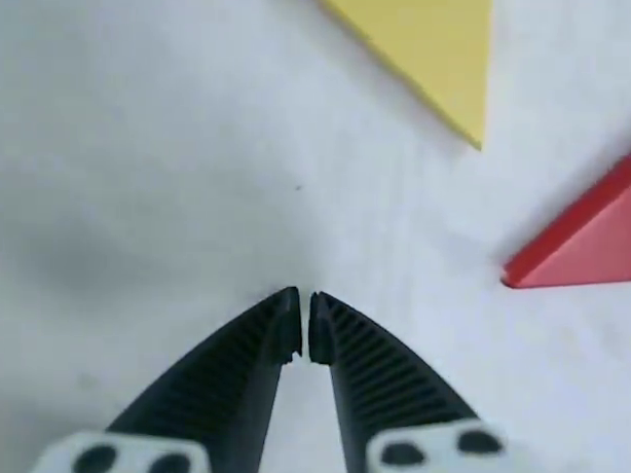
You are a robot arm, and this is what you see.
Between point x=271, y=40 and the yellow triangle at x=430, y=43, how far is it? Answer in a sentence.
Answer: Taking depth into account, the yellow triangle at x=430, y=43 and point x=271, y=40 are 0.03 metres apart.
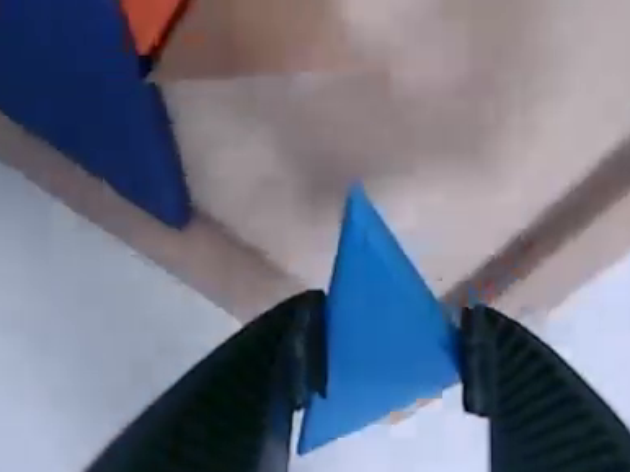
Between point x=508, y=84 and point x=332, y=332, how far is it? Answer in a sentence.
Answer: Taking depth into account, point x=332, y=332 and point x=508, y=84 are 0.05 metres apart.
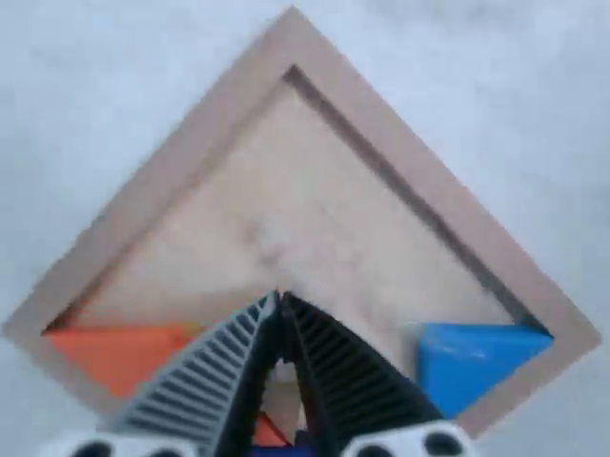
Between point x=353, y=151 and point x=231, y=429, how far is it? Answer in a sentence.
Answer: Taking depth into account, point x=231, y=429 and point x=353, y=151 are 0.08 metres apart.
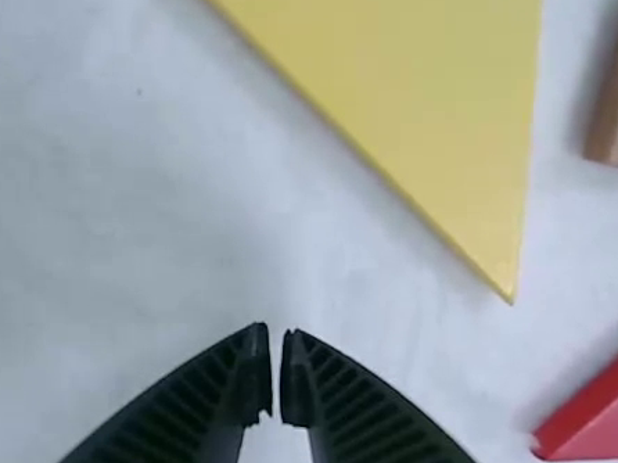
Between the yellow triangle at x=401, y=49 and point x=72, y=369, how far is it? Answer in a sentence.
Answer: Taking depth into account, point x=72, y=369 and the yellow triangle at x=401, y=49 are 0.09 metres apart.
